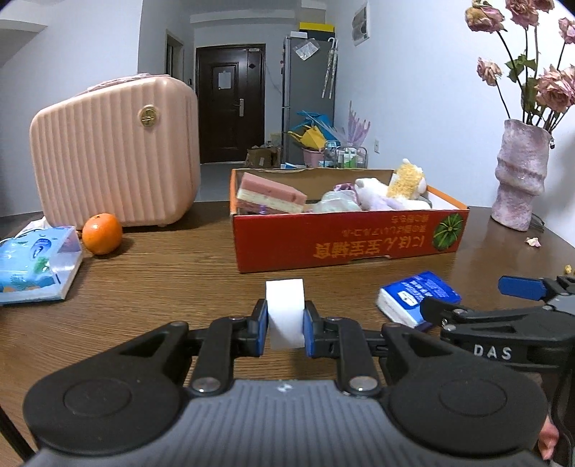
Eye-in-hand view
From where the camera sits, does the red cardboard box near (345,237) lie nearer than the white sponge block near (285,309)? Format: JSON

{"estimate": false}

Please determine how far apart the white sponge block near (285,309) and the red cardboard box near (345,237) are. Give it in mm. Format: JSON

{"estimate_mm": 180}

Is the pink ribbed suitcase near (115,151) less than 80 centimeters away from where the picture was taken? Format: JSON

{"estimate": true}

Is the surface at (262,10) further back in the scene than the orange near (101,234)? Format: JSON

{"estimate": true}

